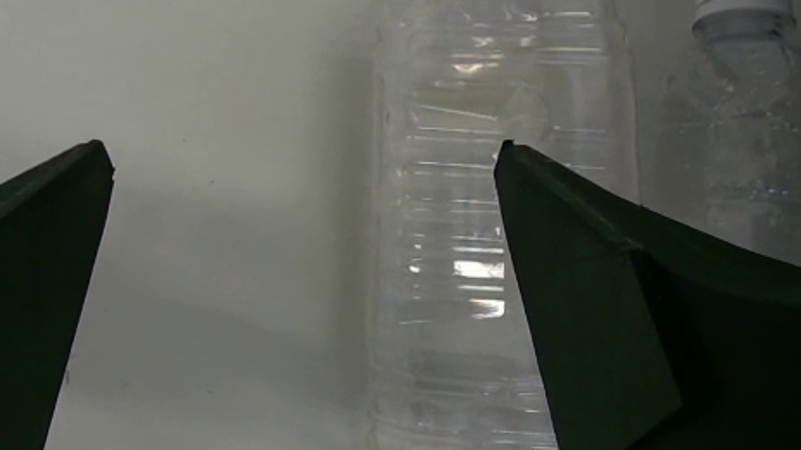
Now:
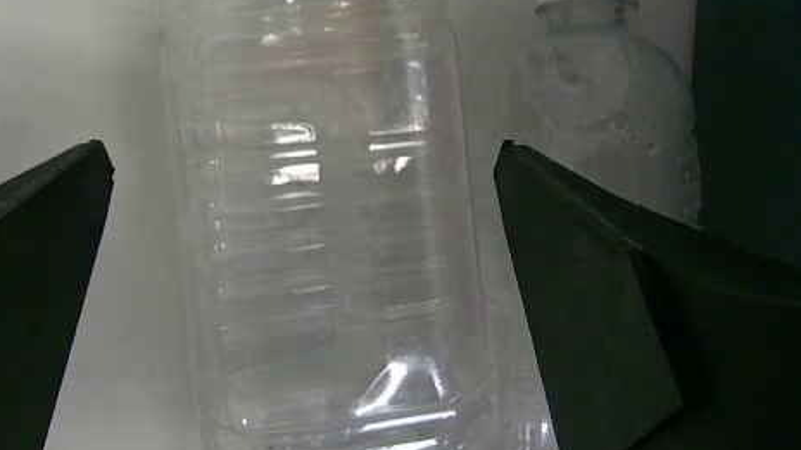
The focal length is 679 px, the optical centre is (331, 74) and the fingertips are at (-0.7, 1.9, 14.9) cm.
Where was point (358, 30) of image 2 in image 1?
[545, 40]
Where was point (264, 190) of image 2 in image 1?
[451, 169]
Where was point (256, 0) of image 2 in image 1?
[459, 13]
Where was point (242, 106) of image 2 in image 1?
[439, 98]
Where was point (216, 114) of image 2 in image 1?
[416, 104]
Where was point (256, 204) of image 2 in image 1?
[442, 180]
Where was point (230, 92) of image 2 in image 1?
[430, 87]
